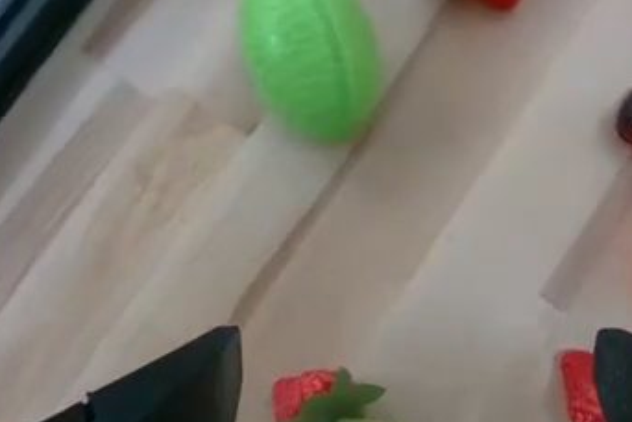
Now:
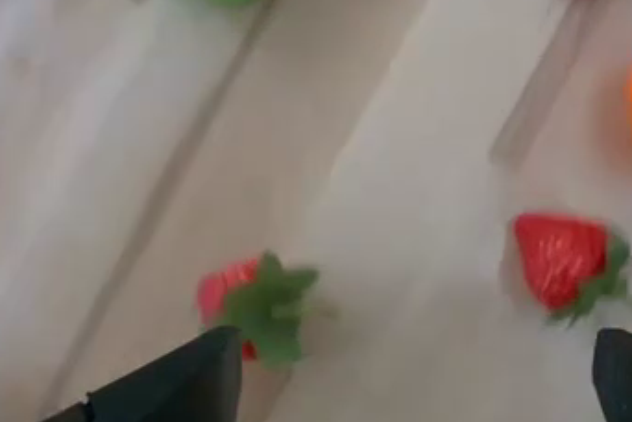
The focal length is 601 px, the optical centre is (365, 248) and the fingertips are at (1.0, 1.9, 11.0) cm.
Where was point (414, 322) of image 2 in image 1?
out of view
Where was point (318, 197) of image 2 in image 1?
[386, 319]
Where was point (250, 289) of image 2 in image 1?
[323, 398]
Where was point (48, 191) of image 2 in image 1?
[151, 292]
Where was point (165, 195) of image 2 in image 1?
[252, 303]
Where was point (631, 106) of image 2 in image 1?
out of view
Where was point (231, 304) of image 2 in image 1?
[305, 409]
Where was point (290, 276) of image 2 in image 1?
[358, 390]
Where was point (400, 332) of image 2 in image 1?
out of view
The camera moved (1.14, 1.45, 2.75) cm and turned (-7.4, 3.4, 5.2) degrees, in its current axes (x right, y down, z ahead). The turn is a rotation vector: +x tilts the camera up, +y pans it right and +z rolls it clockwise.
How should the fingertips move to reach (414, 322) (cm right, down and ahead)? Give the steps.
Match in image 1: out of view, so can't triangulate
Estimated depth ≈ 20.5 cm
Right of the camera = (x - centre x) × depth / focal length = (414 - 365) × 20.5 / 601 = 1.7 cm
Down from the camera = (y - centre y) × depth / focal length = (322 - 248) × 20.5 / 601 = 2.5 cm
Offset = (right, down, depth) - fingertips = (1.7, 2.5, 20.5) - (1.0, 1.9, 11.0) = (0.7, 0.6, 9.5) cm
If I closed now, would that point be between the fingertips? no
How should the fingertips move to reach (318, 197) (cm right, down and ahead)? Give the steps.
Match in image 1: (386, 319)
Lens distortion: small
Without the rotation = (386, 319) rotated by (7.4, -3.4, -5.2) degrees = (353, 241)
Shift in y = 241 - 197 = 44 px
Pixels from centre = 241 - 248 = -7 px
Depth = (focal length × move down - pixels from centre × move ahead) / shift = (601 × 1.45 - (-7) × 2.75) / 44 = (871.45 - (-19.25)) / 44 = 890.7 / 44 = 20.2 cm
Right of the camera = (x - centre x) × depth / focal length = (318 - 365) × 20.2 / 601 = -1.6 cm
Down from the camera = (y - centre y) × depth / focal length = (197 - 248) × 20.2 / 601 = -1.7 cm
Offset = (right, down, depth) - fingertips = (-1.6, -1.7, 20.2) - (1.0, 1.9, 11.0) = (-2.6, -3.6, 9.2) cm
If I closed now, would that point be between the fingertips? no
